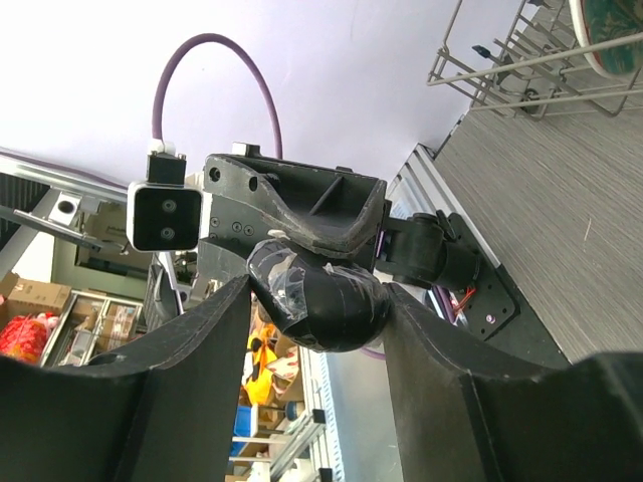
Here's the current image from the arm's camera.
[request] How far away from the viewer does pixel (x=189, y=147) sit? Answer in a sentence.
[reply] The range from the camera to pixel (x=189, y=147) is 0.708 m.
[request] Which has the larger distance to the camera, pixel (x=13, y=195) or pixel (x=219, y=88)? Answer in a sentence.
[reply] From the camera's viewpoint, the farther of pixel (x=13, y=195) and pixel (x=219, y=88) is pixel (x=13, y=195).
[request] Of pixel (x=35, y=336) and pixel (x=81, y=60), which sits deeper in the scene? Answer in a sentence.
[reply] Between pixel (x=35, y=336) and pixel (x=81, y=60), the more distant from the lens is pixel (x=35, y=336).
[request] From the camera, how far is pixel (x=622, y=269)? Answer in a sentence.
[reply] The estimated depth of pixel (x=622, y=269) from the camera is 0.364 m.
